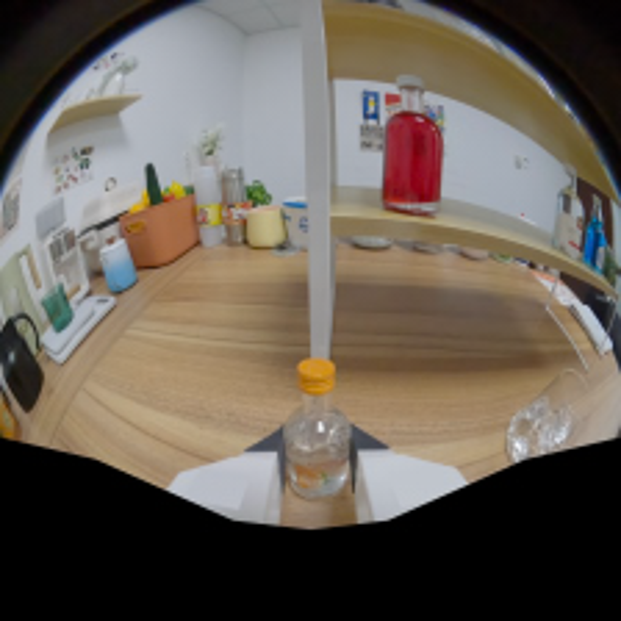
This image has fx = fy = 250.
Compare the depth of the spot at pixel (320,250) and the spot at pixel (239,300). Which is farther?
spot at pixel (239,300)
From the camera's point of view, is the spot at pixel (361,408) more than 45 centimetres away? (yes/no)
no
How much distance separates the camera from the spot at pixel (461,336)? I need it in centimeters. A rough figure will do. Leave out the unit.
27
